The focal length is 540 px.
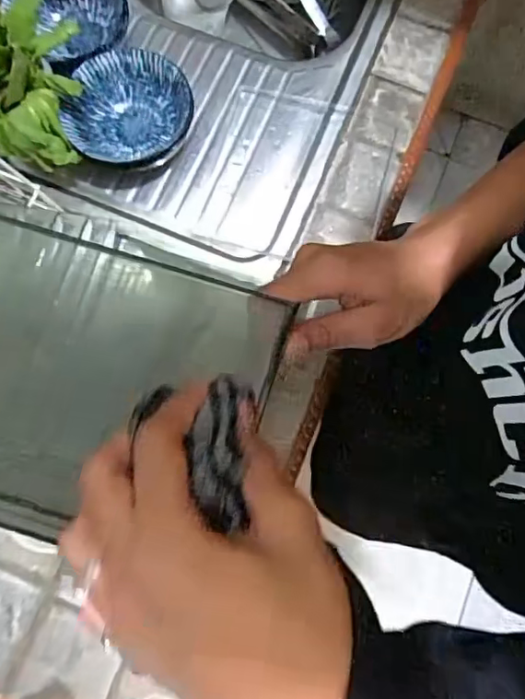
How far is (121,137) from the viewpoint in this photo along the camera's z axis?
66.9cm

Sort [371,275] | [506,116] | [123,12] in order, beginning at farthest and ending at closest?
[506,116] → [123,12] → [371,275]

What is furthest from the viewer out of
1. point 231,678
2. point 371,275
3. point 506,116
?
point 506,116

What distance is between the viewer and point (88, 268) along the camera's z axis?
640 mm

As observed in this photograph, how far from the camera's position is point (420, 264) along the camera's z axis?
33.4 centimetres

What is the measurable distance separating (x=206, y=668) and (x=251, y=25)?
2.829 feet

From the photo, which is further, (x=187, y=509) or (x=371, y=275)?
(x=371, y=275)

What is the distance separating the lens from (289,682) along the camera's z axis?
0.222m

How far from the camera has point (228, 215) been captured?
0.680 metres

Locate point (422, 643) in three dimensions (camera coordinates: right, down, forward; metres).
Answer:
(0.087, 0.146, 0.319)

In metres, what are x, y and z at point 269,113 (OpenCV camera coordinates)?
(0.011, -0.321, 0.676)

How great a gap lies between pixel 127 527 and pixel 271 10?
791 mm

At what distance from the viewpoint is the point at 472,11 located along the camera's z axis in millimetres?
659

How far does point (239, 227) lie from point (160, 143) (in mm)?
148

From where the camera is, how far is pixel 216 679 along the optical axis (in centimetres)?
22.7

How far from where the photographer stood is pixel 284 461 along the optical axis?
0.650m

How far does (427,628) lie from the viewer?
0.329m

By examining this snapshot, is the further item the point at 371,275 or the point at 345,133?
the point at 345,133

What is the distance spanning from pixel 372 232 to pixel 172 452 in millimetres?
481

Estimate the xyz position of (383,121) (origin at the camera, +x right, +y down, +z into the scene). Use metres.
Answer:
(0.160, -0.304, 0.650)

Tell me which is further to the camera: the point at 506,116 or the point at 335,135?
the point at 506,116

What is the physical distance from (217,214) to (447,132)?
1073mm

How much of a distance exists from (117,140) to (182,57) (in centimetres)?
17.2
